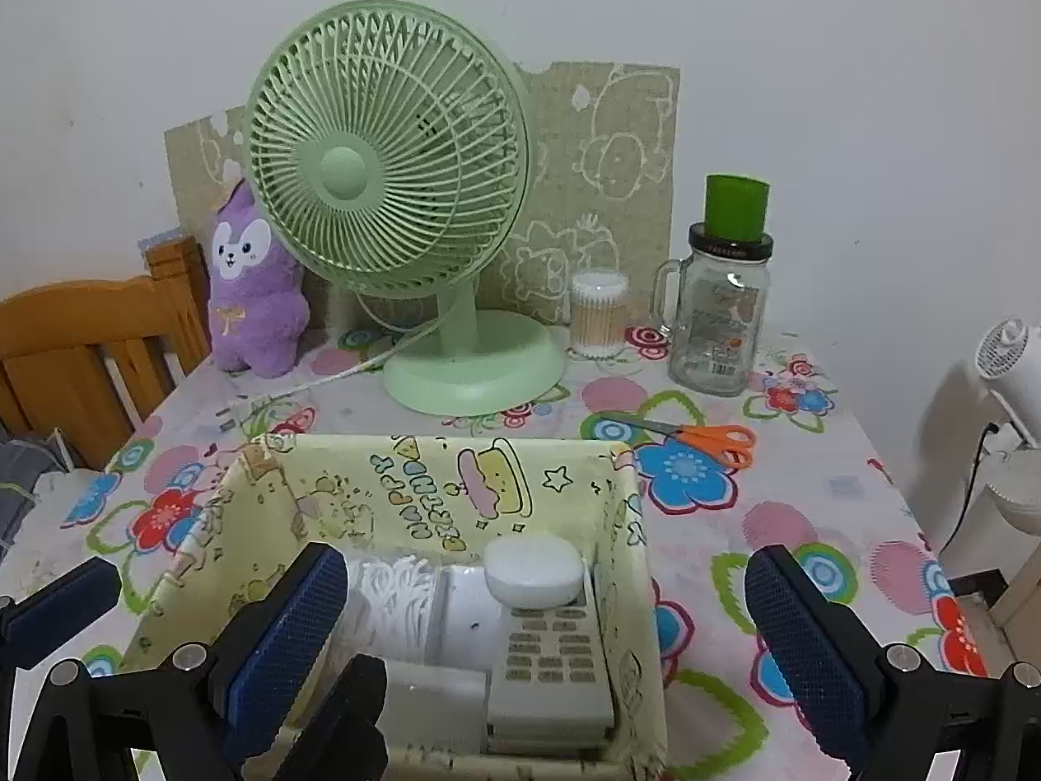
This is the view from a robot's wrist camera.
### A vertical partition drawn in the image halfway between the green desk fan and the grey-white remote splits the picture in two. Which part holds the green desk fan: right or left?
Left.

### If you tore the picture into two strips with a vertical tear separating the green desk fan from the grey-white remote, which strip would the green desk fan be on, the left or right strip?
Left.

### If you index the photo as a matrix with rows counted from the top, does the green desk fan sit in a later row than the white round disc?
No.

